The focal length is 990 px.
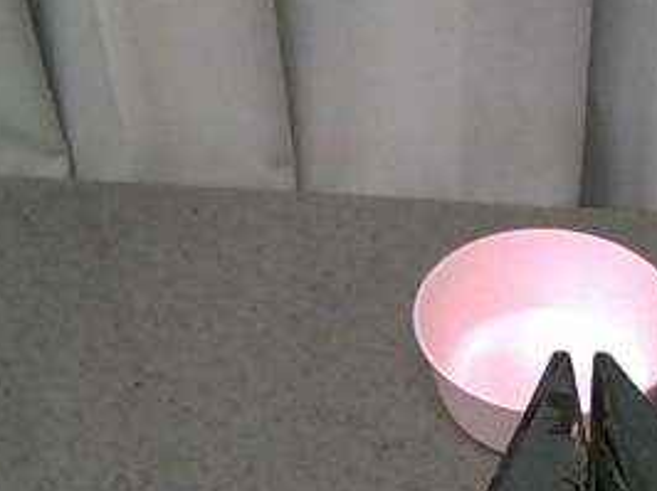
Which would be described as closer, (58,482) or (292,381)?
(58,482)

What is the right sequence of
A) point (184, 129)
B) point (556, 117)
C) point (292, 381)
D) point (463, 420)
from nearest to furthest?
point (463, 420) → point (292, 381) → point (556, 117) → point (184, 129)

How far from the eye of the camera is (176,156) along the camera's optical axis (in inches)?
23.95

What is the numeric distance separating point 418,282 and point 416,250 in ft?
0.09

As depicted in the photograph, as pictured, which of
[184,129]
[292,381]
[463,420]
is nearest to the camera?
[463,420]

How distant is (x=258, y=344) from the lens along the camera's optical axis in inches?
19.81

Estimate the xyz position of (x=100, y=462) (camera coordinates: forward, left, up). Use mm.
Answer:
(453, 96, -93)

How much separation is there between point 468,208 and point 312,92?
0.11 meters

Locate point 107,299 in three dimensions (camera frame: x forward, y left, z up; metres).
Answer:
(0.541, 0.113, -0.027)

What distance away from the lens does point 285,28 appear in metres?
0.55

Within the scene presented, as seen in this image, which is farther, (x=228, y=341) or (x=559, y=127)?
(x=559, y=127)

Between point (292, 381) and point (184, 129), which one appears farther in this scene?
point (184, 129)

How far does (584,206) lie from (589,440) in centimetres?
54.1

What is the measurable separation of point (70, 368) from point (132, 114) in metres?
0.16

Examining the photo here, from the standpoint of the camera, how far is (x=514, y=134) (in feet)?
1.80

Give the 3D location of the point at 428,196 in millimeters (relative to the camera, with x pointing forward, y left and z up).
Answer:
(595, -61, 30)

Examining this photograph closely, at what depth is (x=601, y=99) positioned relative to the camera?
0.56 m

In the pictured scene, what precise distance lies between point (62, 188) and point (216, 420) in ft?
0.75

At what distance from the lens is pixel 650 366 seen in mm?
422

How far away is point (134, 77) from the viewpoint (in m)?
0.57

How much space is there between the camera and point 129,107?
58.5 cm

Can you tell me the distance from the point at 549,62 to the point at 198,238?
0.726ft

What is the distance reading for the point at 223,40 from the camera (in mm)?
543
